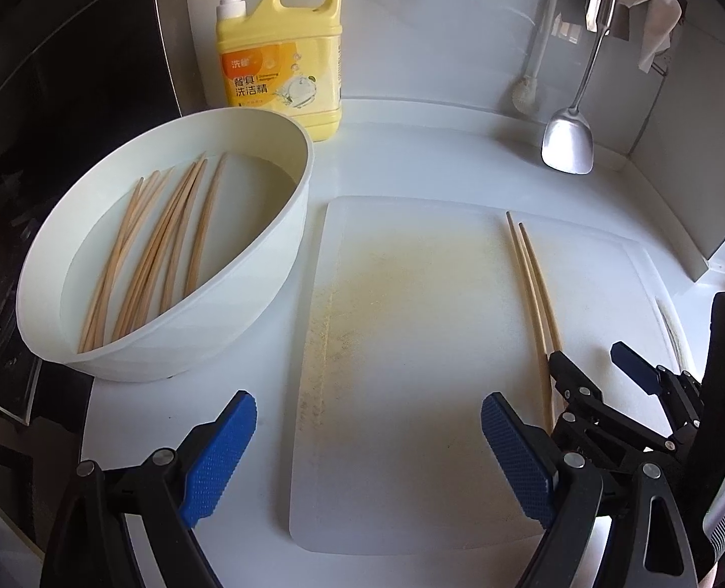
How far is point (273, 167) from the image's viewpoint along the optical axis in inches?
10.99

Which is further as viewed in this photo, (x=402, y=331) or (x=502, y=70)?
(x=502, y=70)

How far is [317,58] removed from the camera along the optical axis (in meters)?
0.258

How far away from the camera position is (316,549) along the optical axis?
122 millimetres

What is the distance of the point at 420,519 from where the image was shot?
13.1cm

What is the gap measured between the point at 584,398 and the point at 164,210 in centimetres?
35.9

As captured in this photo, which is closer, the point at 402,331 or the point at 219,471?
the point at 219,471

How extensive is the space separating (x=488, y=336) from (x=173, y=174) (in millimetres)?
352

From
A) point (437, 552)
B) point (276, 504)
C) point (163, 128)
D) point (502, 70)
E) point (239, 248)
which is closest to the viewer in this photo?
point (437, 552)

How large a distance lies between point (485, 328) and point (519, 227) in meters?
0.124

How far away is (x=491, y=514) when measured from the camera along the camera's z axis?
0.422 ft

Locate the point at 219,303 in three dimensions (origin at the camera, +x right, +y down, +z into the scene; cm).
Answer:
(-7.3, 0.4, 14.6)

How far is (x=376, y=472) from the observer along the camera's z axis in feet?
0.481

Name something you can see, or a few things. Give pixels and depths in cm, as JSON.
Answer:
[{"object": "board", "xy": [410, 327], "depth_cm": 19.7}, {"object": "white basin", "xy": [233, 297], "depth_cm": 15.5}, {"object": "yellow dish-soap bottle", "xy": [282, 61], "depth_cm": 25.2}, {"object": "brush", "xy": [526, 96], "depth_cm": 33.0}, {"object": "metal spatula", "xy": [568, 146], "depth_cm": 32.3}]

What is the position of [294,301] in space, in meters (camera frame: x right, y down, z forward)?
(-0.049, 0.005, 0.217)

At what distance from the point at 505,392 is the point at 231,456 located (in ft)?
0.521

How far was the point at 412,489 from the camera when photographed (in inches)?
5.53

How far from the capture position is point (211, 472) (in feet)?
0.224
